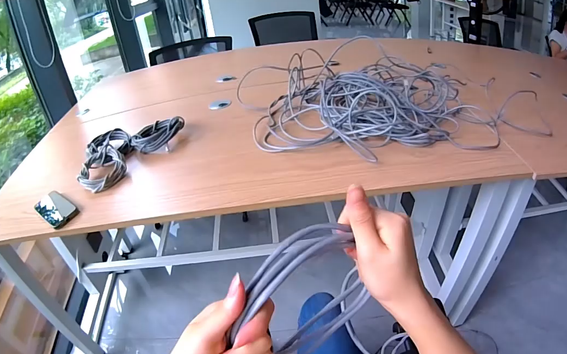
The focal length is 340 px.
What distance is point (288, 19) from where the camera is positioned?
2.25 meters

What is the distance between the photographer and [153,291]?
1.48m

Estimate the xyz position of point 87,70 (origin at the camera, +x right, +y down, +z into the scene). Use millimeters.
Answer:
(-2053, -1222, 3041)

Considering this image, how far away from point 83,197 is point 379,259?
66.8 centimetres

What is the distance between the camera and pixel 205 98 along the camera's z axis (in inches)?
41.09

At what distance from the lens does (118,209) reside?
602 mm

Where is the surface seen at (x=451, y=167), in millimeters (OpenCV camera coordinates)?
(349, -29, 635)

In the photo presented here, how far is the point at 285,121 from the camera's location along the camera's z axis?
80.8 centimetres

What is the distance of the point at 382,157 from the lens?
672 millimetres

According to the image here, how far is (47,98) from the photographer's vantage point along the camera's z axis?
1.19 m

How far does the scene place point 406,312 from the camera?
24.4 centimetres

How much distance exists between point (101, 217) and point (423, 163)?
65.1 cm

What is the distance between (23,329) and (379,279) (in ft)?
4.94

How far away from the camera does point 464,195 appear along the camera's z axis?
1076 millimetres

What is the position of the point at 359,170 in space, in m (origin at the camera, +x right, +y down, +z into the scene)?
(0.147, -0.015, 0.644)
